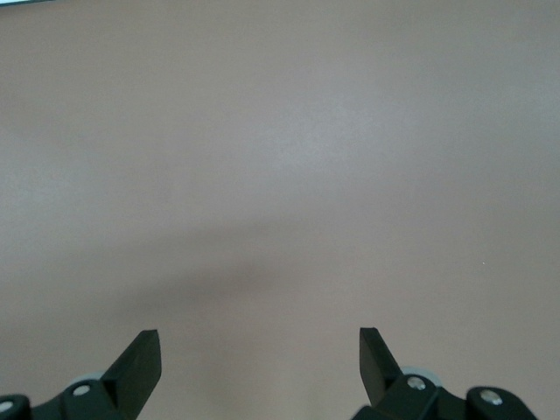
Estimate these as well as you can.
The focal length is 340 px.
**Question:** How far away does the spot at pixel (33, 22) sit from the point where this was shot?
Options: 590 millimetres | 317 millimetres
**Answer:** 590 millimetres

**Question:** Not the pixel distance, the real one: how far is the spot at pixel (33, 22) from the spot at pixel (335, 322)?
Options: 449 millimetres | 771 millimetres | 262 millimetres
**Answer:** 771 millimetres

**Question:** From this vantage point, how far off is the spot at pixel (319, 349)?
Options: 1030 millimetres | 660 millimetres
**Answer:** 660 millimetres

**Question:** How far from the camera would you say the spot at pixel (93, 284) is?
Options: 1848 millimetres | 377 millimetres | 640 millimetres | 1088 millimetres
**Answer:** 640 millimetres

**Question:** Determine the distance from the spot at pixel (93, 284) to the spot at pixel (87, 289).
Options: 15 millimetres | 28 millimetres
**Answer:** 15 millimetres

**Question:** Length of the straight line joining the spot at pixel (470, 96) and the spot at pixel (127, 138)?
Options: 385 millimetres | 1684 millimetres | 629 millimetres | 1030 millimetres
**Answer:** 629 millimetres

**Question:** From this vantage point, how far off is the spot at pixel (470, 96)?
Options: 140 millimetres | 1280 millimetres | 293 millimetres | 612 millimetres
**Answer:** 612 millimetres

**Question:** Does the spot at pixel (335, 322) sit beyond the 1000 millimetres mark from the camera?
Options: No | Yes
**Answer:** No

